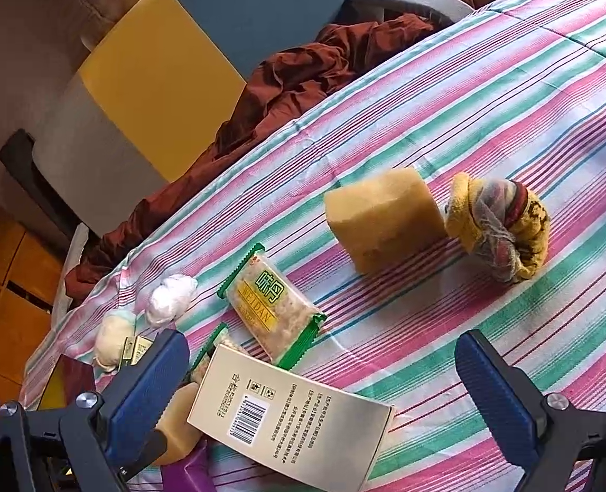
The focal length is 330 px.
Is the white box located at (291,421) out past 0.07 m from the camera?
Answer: Yep.
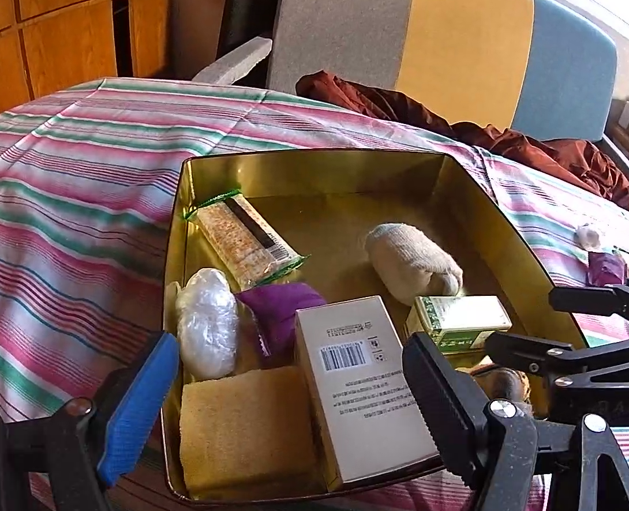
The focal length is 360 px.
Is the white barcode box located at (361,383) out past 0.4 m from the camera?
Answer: Nope.
